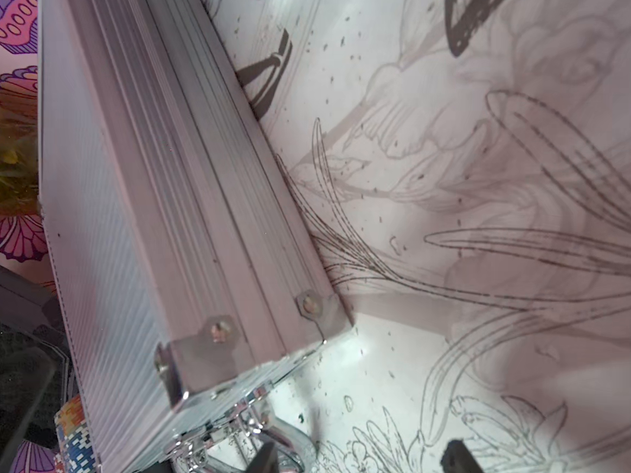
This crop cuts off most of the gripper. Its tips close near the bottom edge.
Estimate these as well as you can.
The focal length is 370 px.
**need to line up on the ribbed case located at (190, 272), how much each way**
Left: 2.2in, up: 1.2in.

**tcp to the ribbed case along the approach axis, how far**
1.7in.

